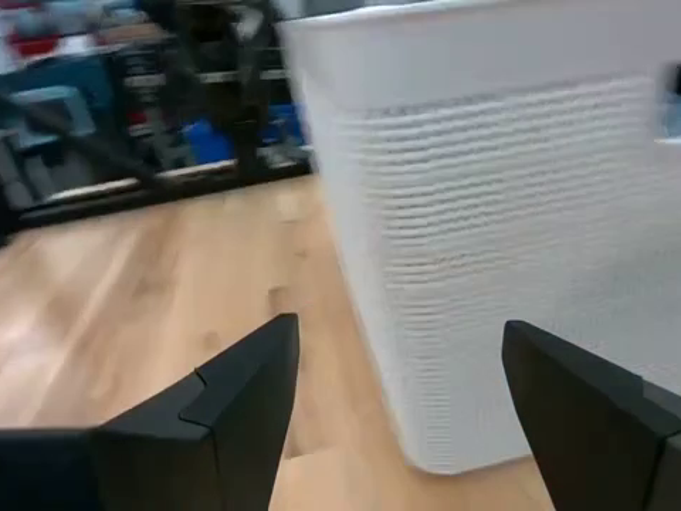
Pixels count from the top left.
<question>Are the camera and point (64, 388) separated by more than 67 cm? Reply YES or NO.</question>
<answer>NO</answer>
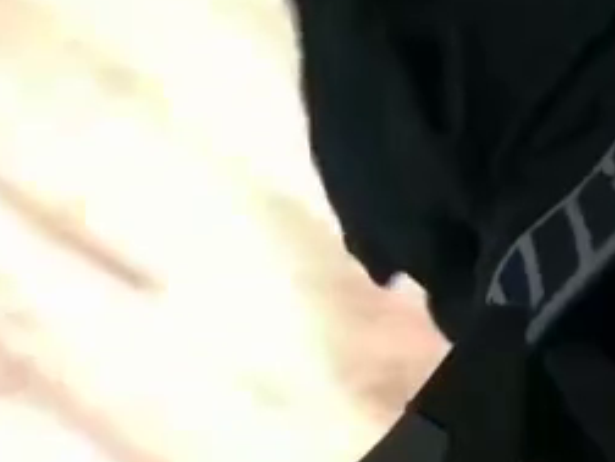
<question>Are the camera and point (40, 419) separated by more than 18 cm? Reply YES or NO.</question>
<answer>YES</answer>
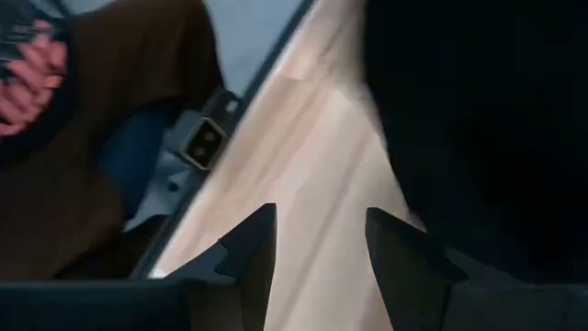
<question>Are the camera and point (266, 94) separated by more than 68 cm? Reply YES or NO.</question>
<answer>NO</answer>
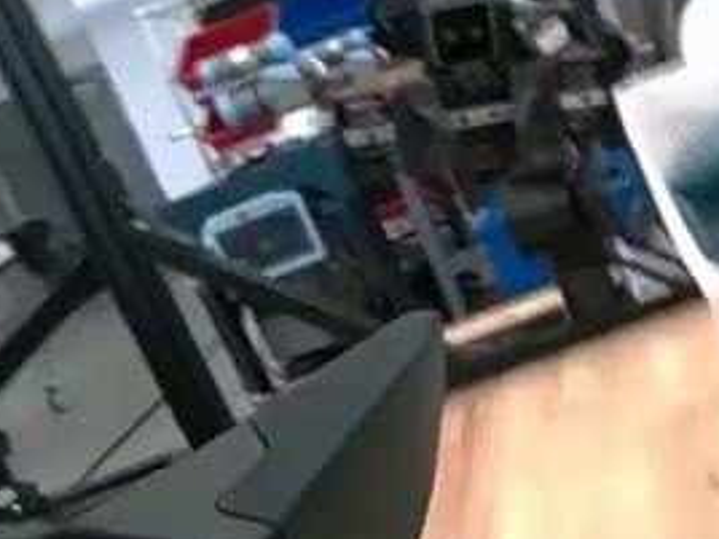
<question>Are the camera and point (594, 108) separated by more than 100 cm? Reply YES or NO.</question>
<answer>NO</answer>
